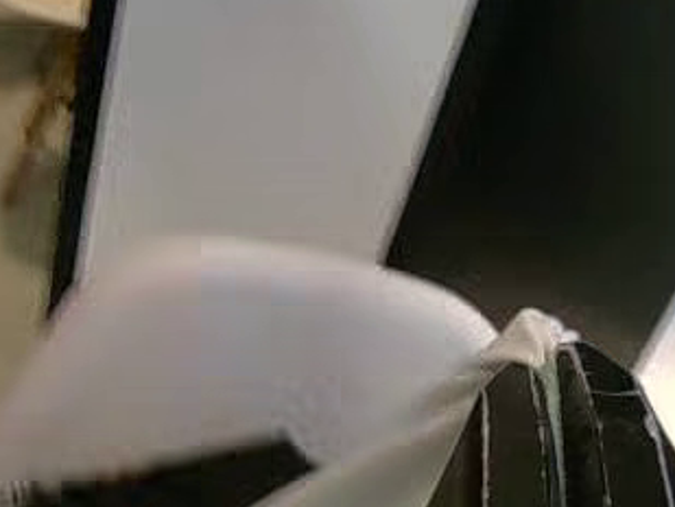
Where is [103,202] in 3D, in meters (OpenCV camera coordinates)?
(-0.246, -0.056, 1.015)

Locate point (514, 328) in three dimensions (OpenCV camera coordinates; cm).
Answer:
(2.3, 0.9, 11.1)

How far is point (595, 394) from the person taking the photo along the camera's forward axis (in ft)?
0.300

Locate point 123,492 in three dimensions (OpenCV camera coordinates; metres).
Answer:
(-0.097, 0.111, 0.435)

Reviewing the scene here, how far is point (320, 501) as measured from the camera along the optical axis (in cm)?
12.6

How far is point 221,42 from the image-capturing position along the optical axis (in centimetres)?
93.1

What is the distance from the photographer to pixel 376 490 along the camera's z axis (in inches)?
4.68

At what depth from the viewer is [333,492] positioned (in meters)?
0.125

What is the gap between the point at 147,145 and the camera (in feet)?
3.229

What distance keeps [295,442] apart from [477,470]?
0.426 m

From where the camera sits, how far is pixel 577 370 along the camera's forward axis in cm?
9.7

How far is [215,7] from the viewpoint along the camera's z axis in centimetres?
91.9

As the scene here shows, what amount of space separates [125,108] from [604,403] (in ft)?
3.045

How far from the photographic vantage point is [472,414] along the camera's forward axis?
92 millimetres
